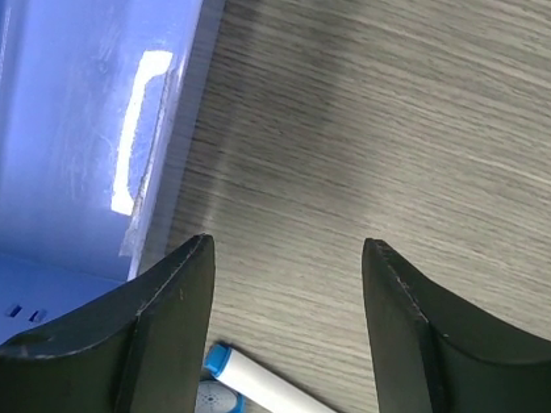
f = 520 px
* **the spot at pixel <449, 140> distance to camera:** 0.184 m.
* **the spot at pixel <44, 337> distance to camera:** 0.077 m.
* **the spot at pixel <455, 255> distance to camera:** 0.197 m.
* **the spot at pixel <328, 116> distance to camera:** 0.183 m.
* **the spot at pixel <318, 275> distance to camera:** 0.201 m.
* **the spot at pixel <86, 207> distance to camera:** 0.194 m.
